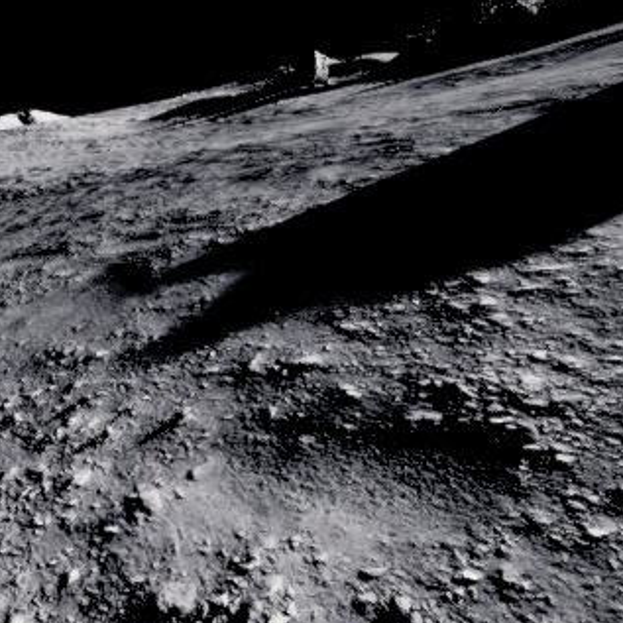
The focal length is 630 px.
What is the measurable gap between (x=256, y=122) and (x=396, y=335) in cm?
2560

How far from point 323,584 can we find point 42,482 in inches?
49.1

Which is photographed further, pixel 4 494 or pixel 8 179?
pixel 8 179

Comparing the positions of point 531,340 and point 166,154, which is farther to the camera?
point 166,154

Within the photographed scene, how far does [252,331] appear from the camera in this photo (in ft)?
10.8

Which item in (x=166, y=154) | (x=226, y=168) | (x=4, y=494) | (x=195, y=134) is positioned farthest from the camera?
(x=195, y=134)

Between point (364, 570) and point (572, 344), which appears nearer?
point (364, 570)

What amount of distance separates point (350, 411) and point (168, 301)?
205 cm

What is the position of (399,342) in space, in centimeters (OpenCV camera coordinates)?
(37, 12, 283)

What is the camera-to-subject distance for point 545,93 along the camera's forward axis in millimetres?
9702

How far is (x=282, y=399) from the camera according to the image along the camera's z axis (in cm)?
258

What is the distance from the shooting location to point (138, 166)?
17.6 m

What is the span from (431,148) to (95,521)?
6.25m

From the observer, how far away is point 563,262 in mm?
3262

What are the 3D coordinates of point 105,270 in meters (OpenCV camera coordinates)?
(-1.79, -0.37, 5.27)

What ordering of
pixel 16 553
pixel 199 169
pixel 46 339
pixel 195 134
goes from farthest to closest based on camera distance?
pixel 195 134, pixel 199 169, pixel 46 339, pixel 16 553

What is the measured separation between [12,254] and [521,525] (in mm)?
6916

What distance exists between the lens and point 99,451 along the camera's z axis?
251cm

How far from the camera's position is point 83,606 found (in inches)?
69.7

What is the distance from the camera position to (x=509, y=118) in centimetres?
814

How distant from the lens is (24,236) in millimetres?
8421

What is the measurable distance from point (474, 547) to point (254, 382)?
1280 millimetres

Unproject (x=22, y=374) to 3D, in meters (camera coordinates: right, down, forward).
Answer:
(-1.62, 0.34, 3.44)
